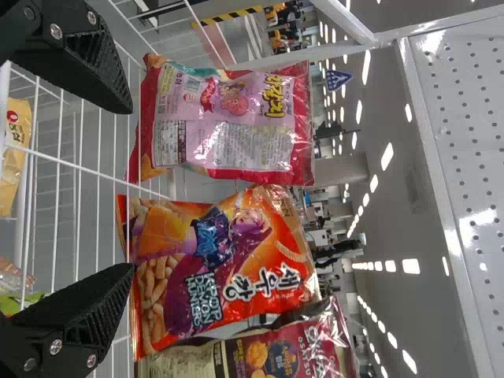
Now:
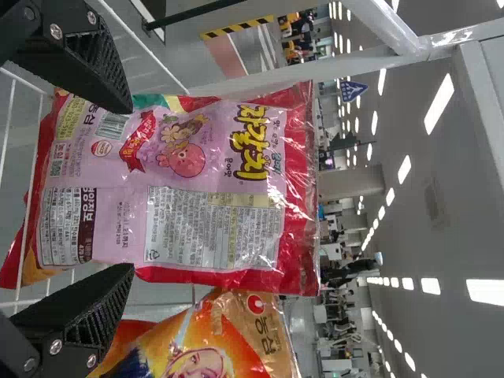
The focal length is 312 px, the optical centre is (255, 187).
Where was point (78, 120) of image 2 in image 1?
[171, 82]
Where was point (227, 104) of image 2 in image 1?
[258, 73]
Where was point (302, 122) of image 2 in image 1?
[302, 85]
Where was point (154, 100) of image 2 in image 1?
[210, 72]
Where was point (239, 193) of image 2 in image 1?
[268, 125]
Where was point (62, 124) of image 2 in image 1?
[162, 84]
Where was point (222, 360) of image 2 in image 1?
[261, 215]
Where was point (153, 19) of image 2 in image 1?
[147, 8]
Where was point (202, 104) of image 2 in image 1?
[240, 74]
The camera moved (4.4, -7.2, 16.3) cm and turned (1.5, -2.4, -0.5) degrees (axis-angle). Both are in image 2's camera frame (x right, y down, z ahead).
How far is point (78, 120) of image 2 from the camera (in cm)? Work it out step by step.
Same point in image 1: (171, 82)
Lens distortion: small
With the camera's turn undone = (171, 82) rotated by (-1.5, 2.4, 0.5) degrees = (186, 91)
Shift in x = 186 - 78 = 108 px
Pixels from centre = 186 - 255 = -69 px
Depth = (focal length * move right - pixels from centre * move ahead) / shift = (312 * 4.4 - (-69) * 16.3) / 108 = (1372.8 - (-1124.7)) / 108 = 2497.5 / 108 = 23.1 cm
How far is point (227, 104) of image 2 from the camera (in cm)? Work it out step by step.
Same point in image 1: (258, 73)
Lens distortion: small
With the camera's turn undone = (258, 73) rotated by (-1.5, 2.4, 0.5) degrees = (272, 82)
Shift in x = 272 - 227 = 45 px
Pixels from centre = 272 - 255 = 17 px
Depth = (focal length * move right - pixels from centre * move ahead) / shift = (312 * 4.4 - 17 * 16.3) / 45 = (1372.8 - 277.1) / 45 = 1095.7 / 45 = 24.3 cm
